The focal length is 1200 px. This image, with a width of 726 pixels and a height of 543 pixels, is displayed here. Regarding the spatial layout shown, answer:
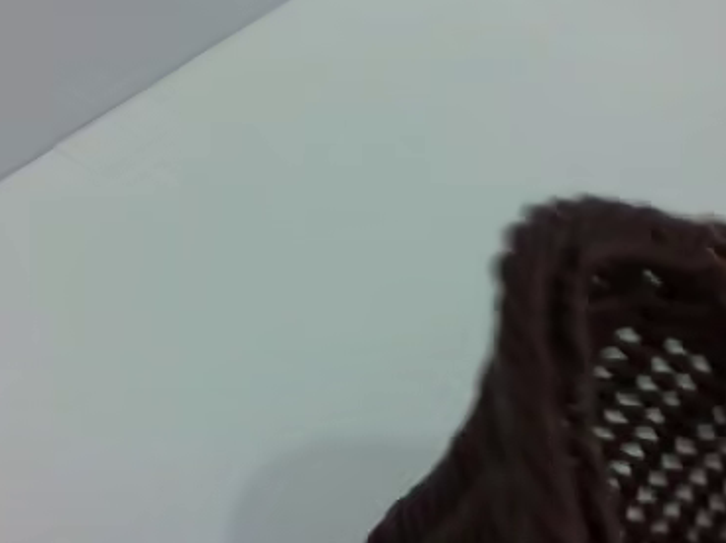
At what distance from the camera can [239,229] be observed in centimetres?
44.6

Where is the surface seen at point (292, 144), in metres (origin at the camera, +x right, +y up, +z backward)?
(-0.028, 0.051, -0.480)

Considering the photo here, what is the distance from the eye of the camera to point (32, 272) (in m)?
0.422

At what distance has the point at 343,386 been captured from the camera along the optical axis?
40.4 centimetres

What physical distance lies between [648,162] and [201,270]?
0.621 ft

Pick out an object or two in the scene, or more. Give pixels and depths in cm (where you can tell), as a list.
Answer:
- table (170, 301): 42.0 cm
- basket (660, 518)

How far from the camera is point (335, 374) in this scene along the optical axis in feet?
1.335

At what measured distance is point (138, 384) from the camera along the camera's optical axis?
15.53 inches

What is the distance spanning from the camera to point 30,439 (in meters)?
0.376

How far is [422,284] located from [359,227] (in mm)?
35

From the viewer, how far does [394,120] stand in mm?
496

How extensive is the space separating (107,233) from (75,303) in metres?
0.035

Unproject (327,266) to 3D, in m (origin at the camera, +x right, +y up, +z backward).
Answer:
(-0.013, 0.002, -0.439)

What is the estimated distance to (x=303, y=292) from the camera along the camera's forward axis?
1.409ft
